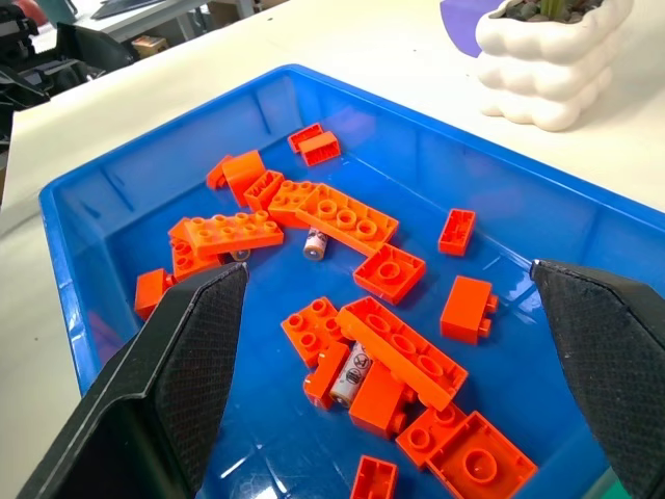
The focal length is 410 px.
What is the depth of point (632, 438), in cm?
6.8
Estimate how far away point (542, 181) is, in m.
0.20
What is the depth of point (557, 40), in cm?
26.3
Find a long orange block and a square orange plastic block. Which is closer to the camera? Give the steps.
Long orange block: at (317, 385), depth ≈ 19.3 cm
Square orange plastic block: at (328, 210), depth ≈ 26.9 cm
Depths: 19.3 < 26.9
Answer: long orange block
